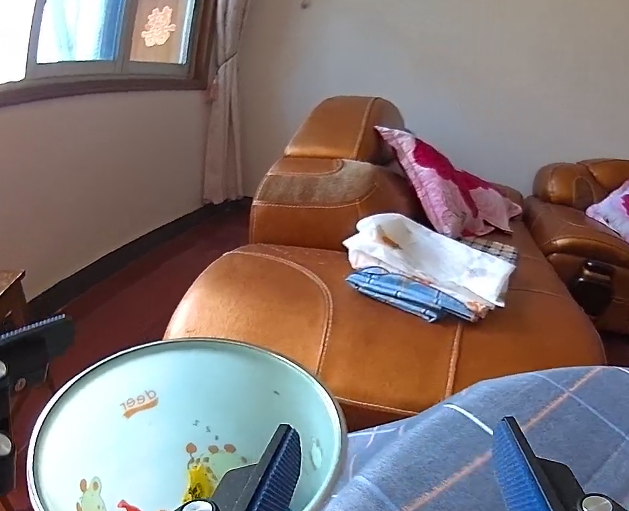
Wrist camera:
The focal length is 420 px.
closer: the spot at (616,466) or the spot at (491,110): The spot at (616,466)
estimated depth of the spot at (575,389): 27 centimetres
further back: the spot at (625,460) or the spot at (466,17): The spot at (466,17)
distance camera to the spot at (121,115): 173 centimetres
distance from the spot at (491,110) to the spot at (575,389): 236 centimetres
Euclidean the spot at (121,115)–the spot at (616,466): 207 centimetres
